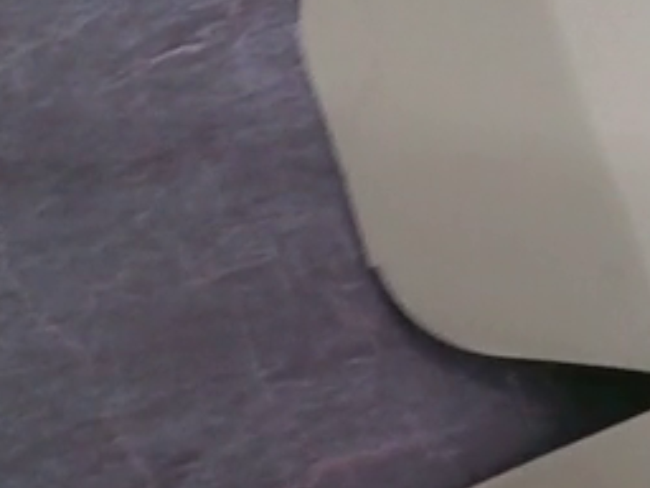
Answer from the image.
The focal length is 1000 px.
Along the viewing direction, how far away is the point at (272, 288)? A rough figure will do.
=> 151 mm
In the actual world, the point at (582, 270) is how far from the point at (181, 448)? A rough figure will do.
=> 63 mm
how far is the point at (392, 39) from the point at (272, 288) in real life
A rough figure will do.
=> 42 mm
